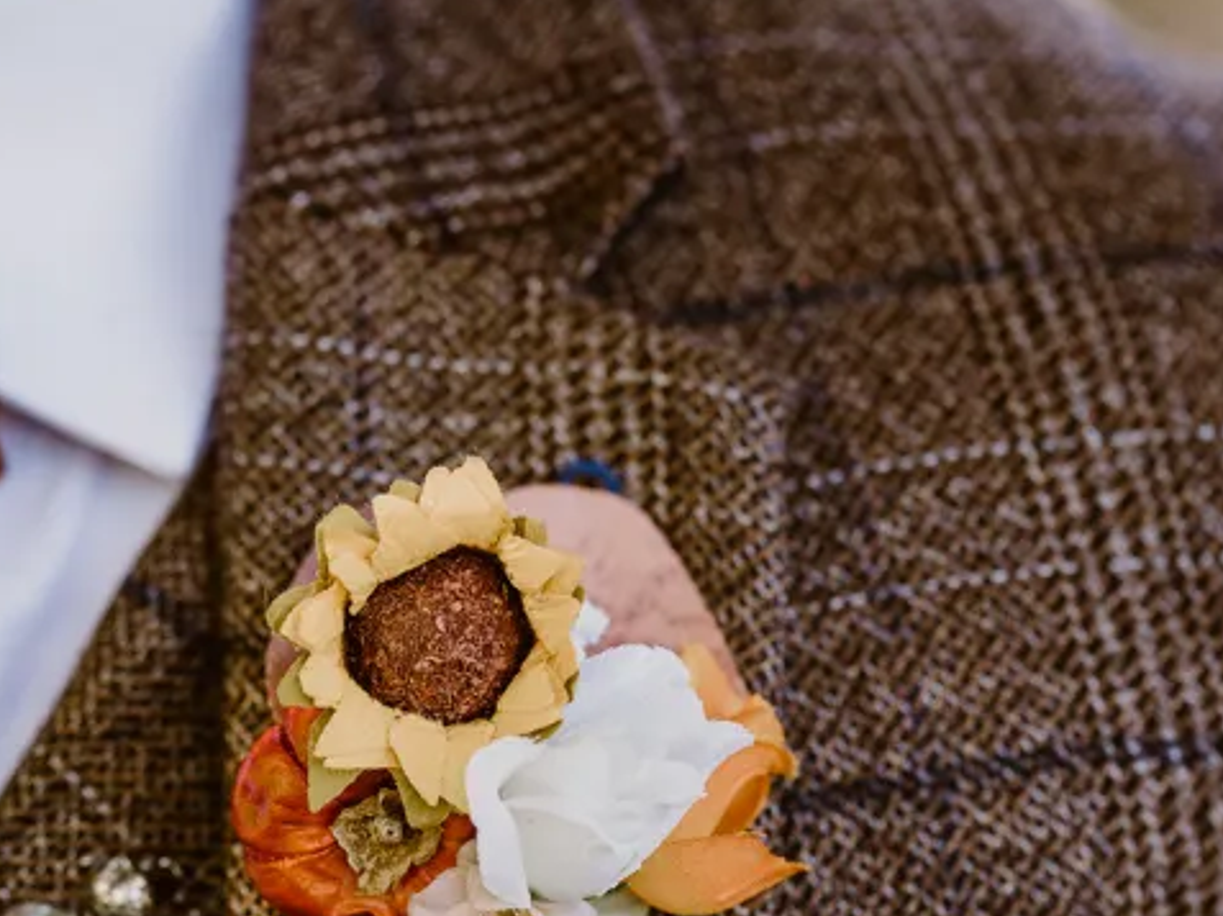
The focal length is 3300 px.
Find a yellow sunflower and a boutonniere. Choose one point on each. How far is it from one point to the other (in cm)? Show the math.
Yellow sunflower: pixel (429, 635), depth ≈ 37.4 cm
Boutonniere: pixel (496, 781), depth ≈ 37.0 cm
Gap across the image ≈ 1.8 cm
Depth gap = 37.4 - 37.0 = 0.4 cm
Total distance = √(gap across the image² + depth gap²) = √(1.8² + 0.4²) = 1.8 cm
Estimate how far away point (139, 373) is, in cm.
44.3
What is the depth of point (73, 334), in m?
0.442
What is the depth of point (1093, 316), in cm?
43.8
